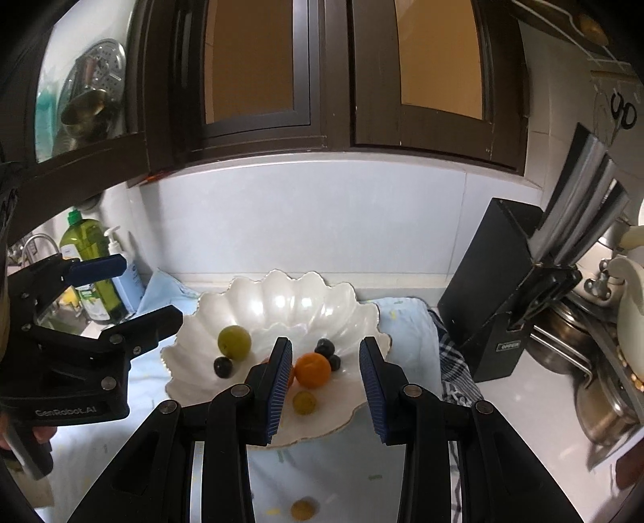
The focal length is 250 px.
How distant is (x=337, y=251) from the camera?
397 millimetres

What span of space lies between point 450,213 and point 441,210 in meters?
0.017

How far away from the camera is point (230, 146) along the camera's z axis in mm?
424

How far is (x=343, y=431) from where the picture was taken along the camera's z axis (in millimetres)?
238

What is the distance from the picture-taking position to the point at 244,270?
0.422 meters

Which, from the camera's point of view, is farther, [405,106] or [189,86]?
[189,86]

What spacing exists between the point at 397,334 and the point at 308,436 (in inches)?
8.10

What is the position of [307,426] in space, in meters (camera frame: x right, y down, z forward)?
(-0.019, 0.156, 0.226)

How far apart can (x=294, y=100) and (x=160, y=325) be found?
46.0cm

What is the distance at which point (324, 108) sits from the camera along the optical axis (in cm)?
34.2

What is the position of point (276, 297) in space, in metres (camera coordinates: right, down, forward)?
(-0.080, 0.033, 0.396)

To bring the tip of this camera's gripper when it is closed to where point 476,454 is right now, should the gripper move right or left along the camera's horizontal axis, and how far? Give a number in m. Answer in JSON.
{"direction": "right", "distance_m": 0.041}

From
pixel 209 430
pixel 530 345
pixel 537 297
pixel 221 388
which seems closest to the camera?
pixel 209 430

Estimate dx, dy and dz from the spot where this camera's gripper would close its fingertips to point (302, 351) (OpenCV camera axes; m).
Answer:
(-0.034, 0.068, 0.210)

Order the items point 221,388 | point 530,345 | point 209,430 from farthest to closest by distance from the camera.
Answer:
point 530,345
point 221,388
point 209,430

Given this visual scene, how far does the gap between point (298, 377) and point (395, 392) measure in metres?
0.225

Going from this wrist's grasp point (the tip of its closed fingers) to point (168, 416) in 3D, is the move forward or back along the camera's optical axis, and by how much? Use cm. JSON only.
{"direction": "back", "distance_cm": 7.2}

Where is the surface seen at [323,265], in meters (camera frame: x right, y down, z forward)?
(-0.004, -0.019, 0.412)

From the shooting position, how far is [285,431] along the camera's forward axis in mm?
218

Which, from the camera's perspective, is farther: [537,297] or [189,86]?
[189,86]

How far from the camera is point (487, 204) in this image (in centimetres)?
33.6

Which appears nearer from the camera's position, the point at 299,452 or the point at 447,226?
the point at 299,452

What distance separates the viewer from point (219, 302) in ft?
1.184

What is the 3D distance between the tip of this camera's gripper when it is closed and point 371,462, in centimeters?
17.8

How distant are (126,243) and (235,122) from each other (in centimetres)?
33.7

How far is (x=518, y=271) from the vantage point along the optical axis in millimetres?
188

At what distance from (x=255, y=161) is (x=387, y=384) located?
0.358 metres
